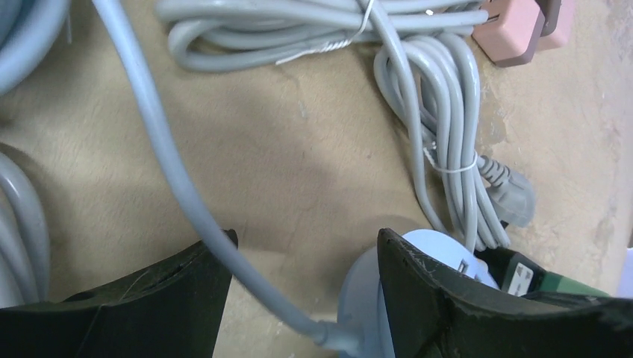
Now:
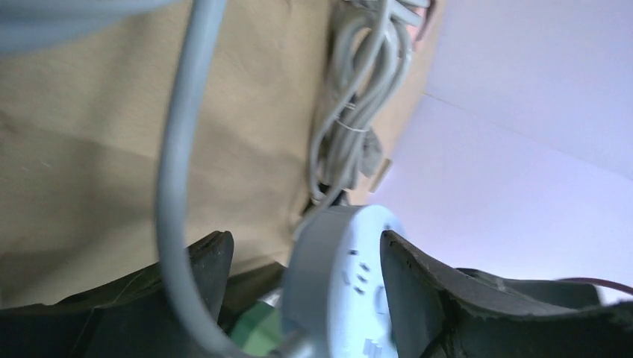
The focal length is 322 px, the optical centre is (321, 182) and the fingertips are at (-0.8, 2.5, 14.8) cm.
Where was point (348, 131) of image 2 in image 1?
[450, 175]
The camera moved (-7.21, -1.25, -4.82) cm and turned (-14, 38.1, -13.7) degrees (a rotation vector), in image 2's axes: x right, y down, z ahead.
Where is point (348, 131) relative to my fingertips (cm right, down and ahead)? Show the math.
Match in image 1: (450, 175)
Lens distortion: small
Without the rotation = (450, 175) rotated by (14, -38.1, 13.7) degrees = (236, 98)
Disparity in x = 236 - 348 = -112 px
Pixels from centre = 236 - 321 = -85 px
Depth = (focal length * move right - pixels from centre * move ahead) / disparity = (322 * (-7.21) - (-85) * (-4.82)) / (-112) = (-2321.62 - 409.7) / (-112) = -2731.32 / (-112) = 24.4 cm
Right of the camera = (x - centre x) * depth / focal length = (348 - 321) * 24.4 / 322 = 2.0 cm
Down from the camera = (y - centre y) * depth / focal length = (131 - 182) * 24.4 / 322 = -3.9 cm
From the fingertips = (right, down, depth) - fingertips = (2.0, -3.9, 24.4) - (-0.8, 2.5, 14.8) = (2.8, -6.4, 9.6) cm
Between the fingers? no
